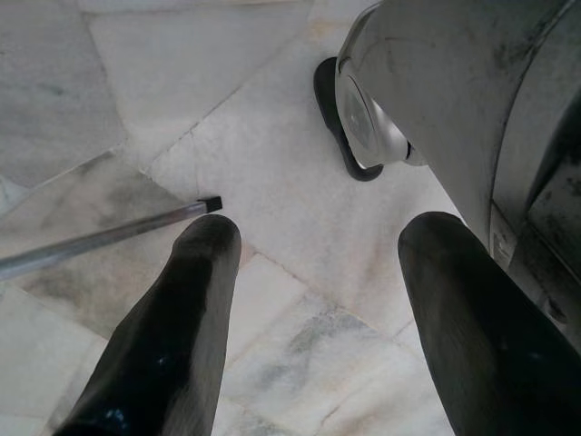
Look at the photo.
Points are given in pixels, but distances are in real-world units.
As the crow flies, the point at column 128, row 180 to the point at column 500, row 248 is 572 mm.
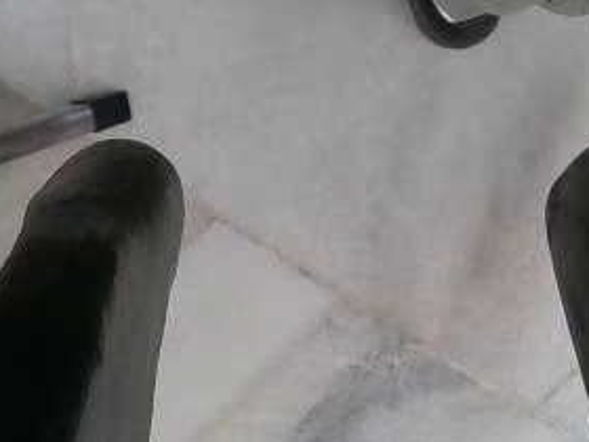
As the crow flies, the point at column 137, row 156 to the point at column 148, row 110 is 487 mm.
